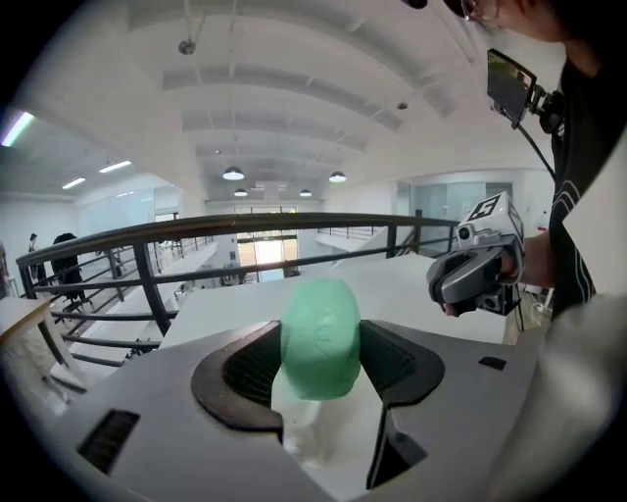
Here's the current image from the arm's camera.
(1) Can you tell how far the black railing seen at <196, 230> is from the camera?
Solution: Close to 478 mm.
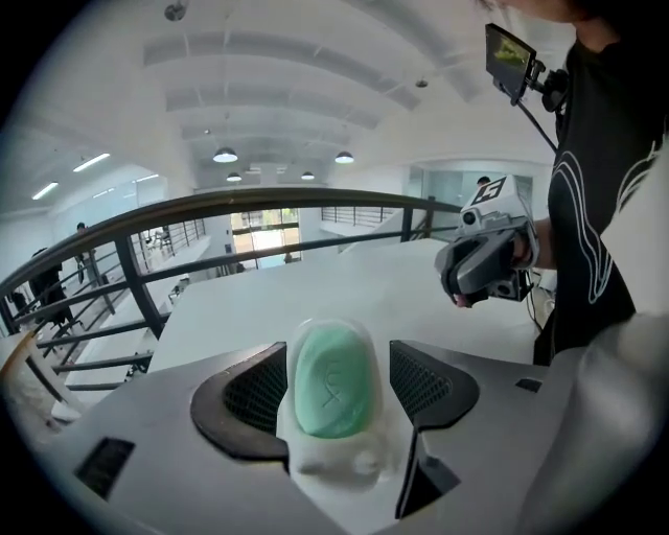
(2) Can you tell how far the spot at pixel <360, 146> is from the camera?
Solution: Close to 4961 mm.
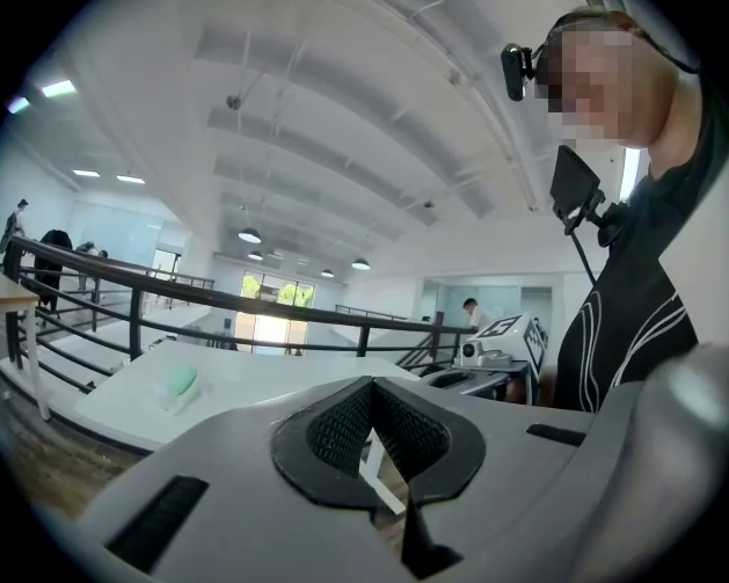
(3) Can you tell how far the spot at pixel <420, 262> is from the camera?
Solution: Close to 5046 mm.
